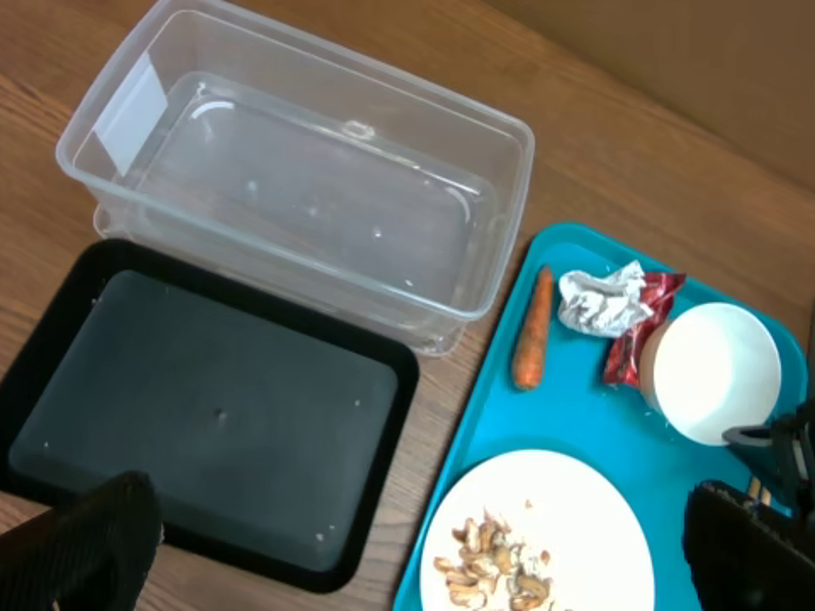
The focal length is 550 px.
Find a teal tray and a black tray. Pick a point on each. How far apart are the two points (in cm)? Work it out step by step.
Teal tray: pixel (590, 421), depth ≈ 49.0 cm
Black tray: pixel (187, 381), depth ≈ 42.6 cm
Difference in the image plane ≈ 33.3 cm
Depth difference = 49.0 - 42.6 = 6.4 cm
Total distance = √(difference in the image plane² + depth difference²) = √(33.3² + 6.4²) = 33.9 cm
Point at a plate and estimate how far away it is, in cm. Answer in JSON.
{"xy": [561, 506], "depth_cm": 45.3}
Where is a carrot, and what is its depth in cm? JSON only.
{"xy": [537, 319], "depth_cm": 49.1}
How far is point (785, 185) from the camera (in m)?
0.647
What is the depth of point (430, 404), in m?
0.464
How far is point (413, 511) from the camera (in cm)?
43.1
